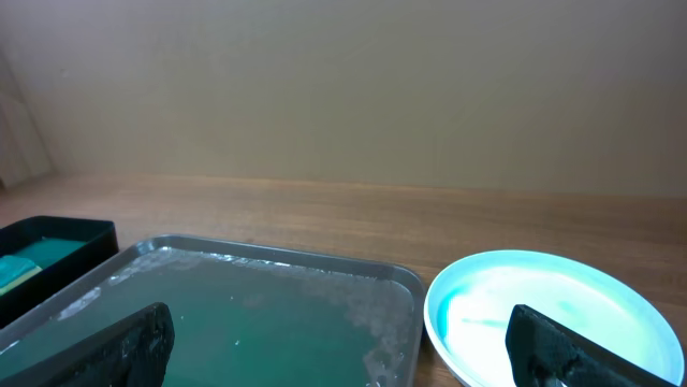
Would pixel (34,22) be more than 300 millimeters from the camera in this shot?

Yes

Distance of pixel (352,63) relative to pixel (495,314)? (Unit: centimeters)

Around 42.4 centimeters

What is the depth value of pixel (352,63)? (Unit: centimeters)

Around 56.8 centimeters

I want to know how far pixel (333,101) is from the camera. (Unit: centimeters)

Around 60.5 centimeters

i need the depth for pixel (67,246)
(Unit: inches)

Around 20.3 inches

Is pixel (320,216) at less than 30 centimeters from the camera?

No

